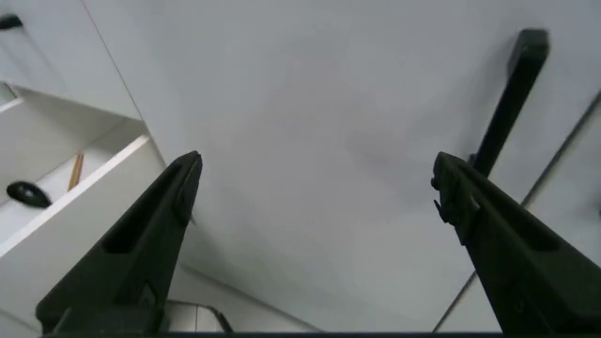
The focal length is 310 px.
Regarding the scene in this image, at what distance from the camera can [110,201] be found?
389 millimetres

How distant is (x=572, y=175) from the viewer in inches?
7.51

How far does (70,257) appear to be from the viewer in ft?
1.19

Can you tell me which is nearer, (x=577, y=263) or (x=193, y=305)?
(x=577, y=263)

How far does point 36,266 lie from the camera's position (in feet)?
1.08

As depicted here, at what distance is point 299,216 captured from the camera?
35.9 centimetres

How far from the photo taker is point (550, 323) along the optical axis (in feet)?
0.21

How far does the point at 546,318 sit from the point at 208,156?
13.53 inches

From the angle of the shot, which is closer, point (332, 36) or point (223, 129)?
point (332, 36)

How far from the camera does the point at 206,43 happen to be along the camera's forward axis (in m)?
0.26

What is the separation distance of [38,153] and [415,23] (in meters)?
0.68

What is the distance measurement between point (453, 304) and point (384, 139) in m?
0.22

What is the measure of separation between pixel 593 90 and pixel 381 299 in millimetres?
318

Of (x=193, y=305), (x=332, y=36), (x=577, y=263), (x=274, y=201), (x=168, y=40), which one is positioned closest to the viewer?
(x=577, y=263)

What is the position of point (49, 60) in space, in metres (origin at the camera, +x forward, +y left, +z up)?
(0.374, 0.302, 0.133)

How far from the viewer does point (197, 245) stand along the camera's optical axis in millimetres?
588

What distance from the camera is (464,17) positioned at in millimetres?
164

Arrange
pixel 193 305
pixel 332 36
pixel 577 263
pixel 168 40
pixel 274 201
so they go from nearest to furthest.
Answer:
pixel 577 263 → pixel 332 36 → pixel 168 40 → pixel 274 201 → pixel 193 305

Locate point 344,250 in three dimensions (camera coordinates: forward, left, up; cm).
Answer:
(36.1, -5.6, -9.6)

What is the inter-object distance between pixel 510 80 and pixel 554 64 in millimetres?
26

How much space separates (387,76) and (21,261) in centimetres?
39.4

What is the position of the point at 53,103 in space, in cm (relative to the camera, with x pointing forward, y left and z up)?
(57.2, 45.5, 12.2)

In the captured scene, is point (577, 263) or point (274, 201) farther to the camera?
point (274, 201)
